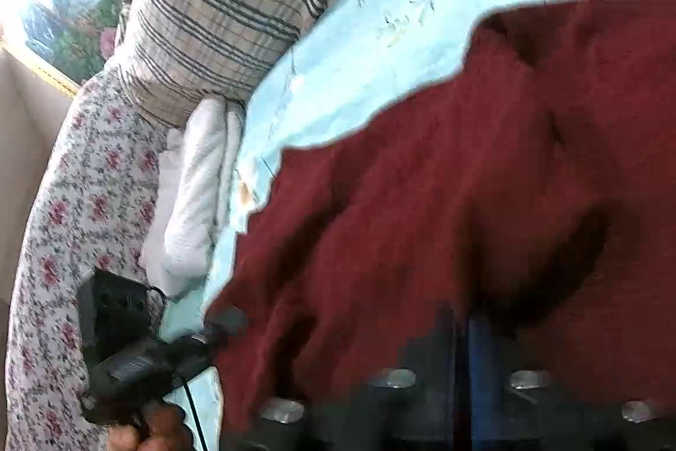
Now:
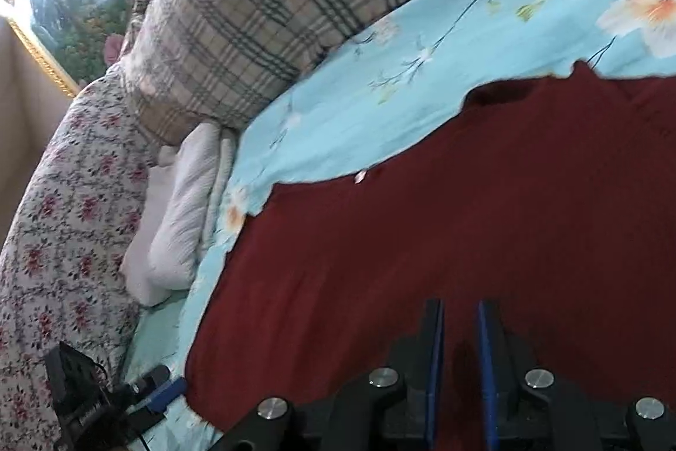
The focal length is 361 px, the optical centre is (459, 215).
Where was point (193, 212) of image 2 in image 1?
[204, 193]
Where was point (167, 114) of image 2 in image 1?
[169, 96]
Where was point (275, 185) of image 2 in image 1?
[284, 153]
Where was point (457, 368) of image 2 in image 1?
hidden
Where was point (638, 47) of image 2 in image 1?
out of view
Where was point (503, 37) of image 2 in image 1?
out of view
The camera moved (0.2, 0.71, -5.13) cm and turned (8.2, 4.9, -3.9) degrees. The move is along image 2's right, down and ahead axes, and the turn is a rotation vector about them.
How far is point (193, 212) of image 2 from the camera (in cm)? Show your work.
In image 1: (204, 193)
Lens distortion: too large to triangulate
Depth by eye ≈ 49.1 cm
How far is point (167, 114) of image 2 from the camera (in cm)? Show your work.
In image 1: (169, 96)
Lens distortion: too large to triangulate
Depth by eye ≈ 55.4 cm
